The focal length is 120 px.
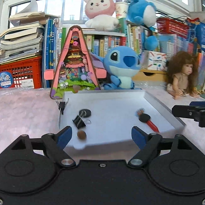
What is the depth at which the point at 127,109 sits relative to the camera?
36.1cm

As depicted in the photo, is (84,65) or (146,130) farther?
(84,65)

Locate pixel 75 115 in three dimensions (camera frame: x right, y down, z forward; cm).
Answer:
(-7.1, 3.6, 30.8)

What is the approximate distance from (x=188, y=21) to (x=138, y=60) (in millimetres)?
634

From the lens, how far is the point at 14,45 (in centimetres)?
32.8

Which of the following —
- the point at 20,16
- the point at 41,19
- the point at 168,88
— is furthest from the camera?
the point at 168,88

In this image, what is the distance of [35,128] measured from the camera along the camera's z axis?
248 millimetres

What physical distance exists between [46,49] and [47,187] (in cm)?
48.5

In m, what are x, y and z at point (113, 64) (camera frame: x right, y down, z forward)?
(0.039, -0.132, 0.395)

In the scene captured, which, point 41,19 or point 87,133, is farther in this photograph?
point 41,19

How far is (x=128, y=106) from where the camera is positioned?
375 millimetres

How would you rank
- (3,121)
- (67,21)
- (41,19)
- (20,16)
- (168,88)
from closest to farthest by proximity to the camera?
(3,121), (20,16), (41,19), (168,88), (67,21)

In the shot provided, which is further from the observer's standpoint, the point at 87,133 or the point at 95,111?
the point at 95,111

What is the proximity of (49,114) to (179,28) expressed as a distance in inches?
31.68

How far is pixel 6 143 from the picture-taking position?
18.6 centimetres

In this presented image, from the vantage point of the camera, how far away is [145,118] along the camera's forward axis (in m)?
0.306

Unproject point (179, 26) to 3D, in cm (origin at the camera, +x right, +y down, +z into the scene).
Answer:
(47.0, -45.7, 48.7)

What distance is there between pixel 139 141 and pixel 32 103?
14.08 inches

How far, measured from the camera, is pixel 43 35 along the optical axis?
38.6 centimetres

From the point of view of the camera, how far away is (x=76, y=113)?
32.0 centimetres

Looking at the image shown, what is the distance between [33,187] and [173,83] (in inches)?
24.05

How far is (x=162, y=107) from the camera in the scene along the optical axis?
0.340 meters

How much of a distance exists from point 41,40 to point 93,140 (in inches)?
15.91
